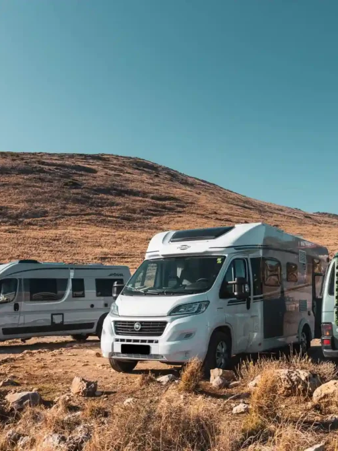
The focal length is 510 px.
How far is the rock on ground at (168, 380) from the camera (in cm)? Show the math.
Opposite edges: (157, 382), (176, 376)
Real span ≈ 29.8 cm
Span in pixels = √((176 − 157)² + (382 − 376)²) = 20 px
Distance = focal length × real span / span in pixels = 510 × 29.8 / 20 = 759.9 cm
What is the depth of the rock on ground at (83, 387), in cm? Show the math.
Opposite edges: (71, 383), (96, 391)
Real span ≈ 36.9 cm
Span in pixels = √((96 − 71)² + (391 − 383)²) = 26 px
Distance = focal length × real span / span in pixels = 510 × 36.9 / 26 = 723.8 cm
